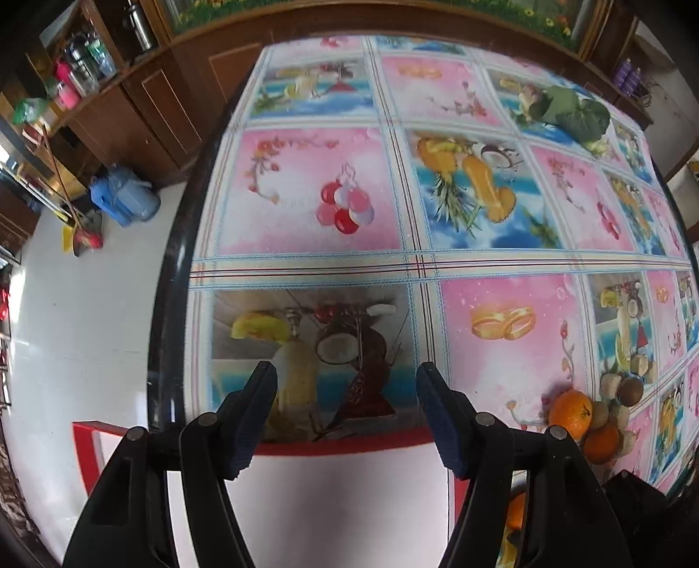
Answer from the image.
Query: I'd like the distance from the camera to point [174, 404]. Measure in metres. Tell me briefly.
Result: 0.141 m or so.
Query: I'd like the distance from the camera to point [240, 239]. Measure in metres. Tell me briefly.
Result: 0.170 m or so.
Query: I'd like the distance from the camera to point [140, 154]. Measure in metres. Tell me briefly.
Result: 0.877 m or so.
